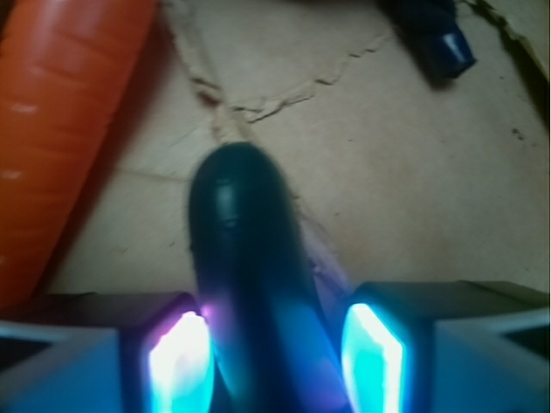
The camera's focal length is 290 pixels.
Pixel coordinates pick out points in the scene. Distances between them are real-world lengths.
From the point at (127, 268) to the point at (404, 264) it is 10.1 cm.
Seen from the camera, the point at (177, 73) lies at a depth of 10.7 cm.
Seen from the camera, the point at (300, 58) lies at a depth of 10.8 cm.
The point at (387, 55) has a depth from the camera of 10.9 cm.
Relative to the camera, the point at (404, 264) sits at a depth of 10.3 cm.
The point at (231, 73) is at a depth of 10.7 cm.
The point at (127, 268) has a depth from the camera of 10.2 cm.
